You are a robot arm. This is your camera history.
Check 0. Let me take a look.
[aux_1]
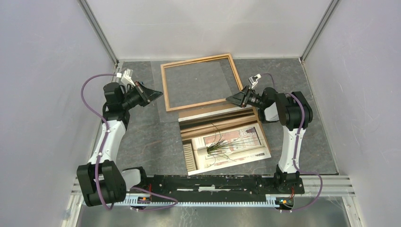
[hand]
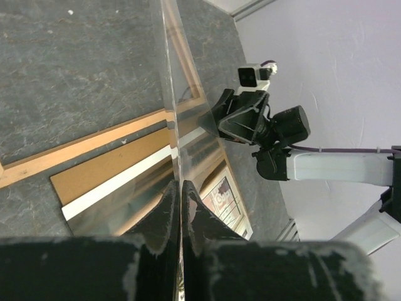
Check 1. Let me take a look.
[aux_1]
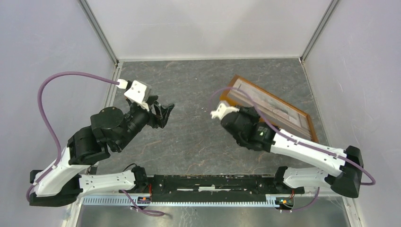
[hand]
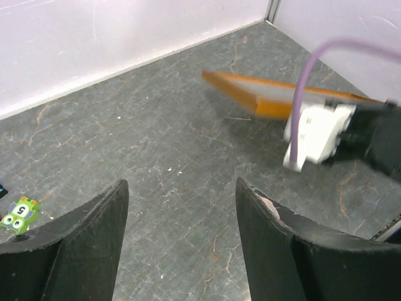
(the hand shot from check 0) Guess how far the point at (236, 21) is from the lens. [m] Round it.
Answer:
0.95 meters.
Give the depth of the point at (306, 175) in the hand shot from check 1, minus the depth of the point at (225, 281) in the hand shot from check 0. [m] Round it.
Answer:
0.60 meters.
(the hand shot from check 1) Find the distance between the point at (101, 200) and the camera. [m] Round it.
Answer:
0.11 meters.
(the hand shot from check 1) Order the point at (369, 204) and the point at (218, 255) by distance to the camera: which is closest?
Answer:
The point at (218, 255).
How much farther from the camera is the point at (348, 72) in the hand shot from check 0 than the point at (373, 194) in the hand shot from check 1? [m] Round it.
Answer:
0.18 meters.
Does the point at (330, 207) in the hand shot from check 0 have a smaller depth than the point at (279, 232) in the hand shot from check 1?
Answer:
Nope.
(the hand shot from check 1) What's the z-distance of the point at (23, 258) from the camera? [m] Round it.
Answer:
0.05 meters.
